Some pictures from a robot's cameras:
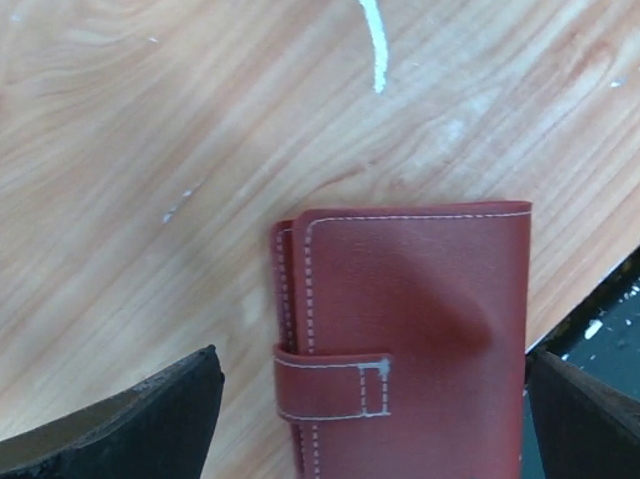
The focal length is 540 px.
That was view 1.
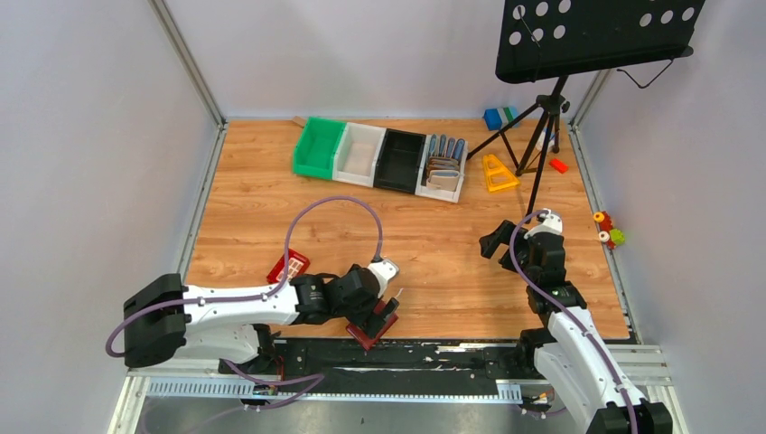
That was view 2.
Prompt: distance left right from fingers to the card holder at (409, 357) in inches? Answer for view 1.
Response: right by 0.4

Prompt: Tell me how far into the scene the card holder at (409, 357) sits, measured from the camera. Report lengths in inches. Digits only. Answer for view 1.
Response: 6.1

